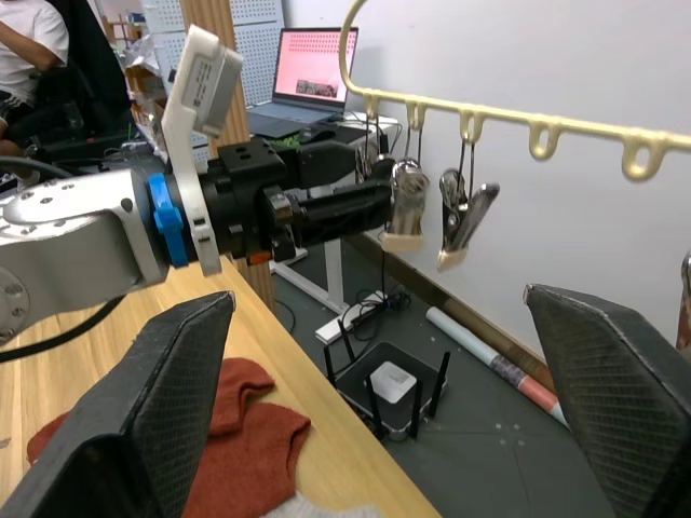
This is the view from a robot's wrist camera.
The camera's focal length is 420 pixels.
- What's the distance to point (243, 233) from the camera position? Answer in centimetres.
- Roughly 22.1 centimetres.
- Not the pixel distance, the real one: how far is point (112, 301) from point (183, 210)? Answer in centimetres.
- Looks like 7.8 centimetres.
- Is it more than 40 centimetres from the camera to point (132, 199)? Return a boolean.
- False
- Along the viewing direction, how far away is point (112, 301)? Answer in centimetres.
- It's 23.8 centimetres away.
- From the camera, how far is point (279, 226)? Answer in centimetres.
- 21.3 centimetres, roughly.
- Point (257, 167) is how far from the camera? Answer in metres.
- 0.212 metres, roughly.
